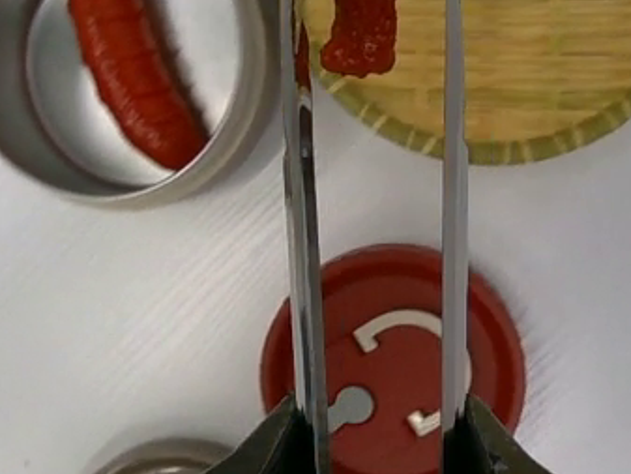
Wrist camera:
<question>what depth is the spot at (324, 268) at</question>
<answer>Close to 31.4 cm.</answer>
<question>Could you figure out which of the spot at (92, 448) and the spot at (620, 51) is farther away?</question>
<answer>My answer is the spot at (92, 448).</answer>
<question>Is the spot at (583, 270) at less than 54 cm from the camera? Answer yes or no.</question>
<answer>Yes.</answer>
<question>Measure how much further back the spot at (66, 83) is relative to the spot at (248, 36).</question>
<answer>About 5.8 cm further away.</answer>
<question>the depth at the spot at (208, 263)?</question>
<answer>I'd say 33.5 cm.</answer>
